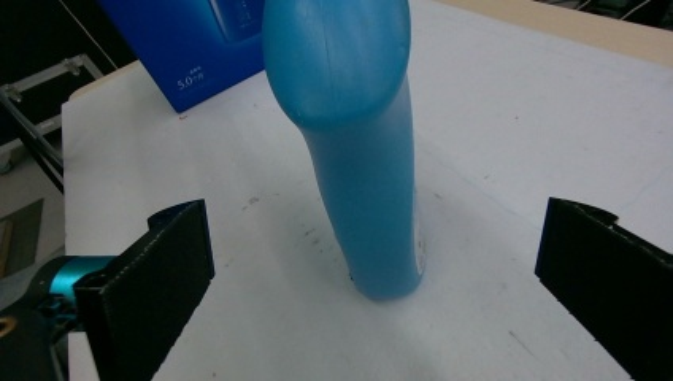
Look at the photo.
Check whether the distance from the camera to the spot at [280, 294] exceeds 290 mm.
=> No.
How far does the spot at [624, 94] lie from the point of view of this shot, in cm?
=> 27.7 cm.
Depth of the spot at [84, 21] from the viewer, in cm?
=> 147.0 cm.
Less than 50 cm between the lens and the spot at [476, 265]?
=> Yes.
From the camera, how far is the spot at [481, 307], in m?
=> 0.197 m.
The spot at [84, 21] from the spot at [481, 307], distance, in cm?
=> 189.7 cm.
